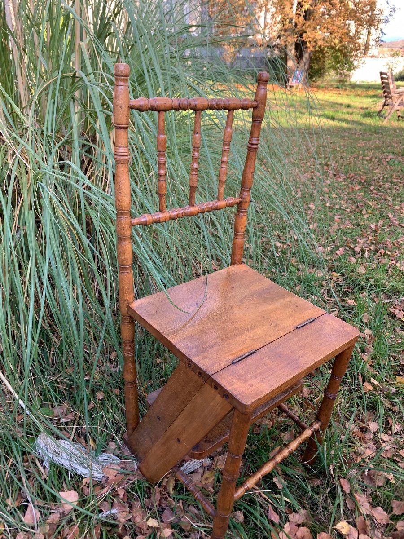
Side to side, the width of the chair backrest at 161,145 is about 0.330 metres.
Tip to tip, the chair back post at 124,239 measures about 0.790 metres.
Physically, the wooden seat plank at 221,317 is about 0.409 metres in length.
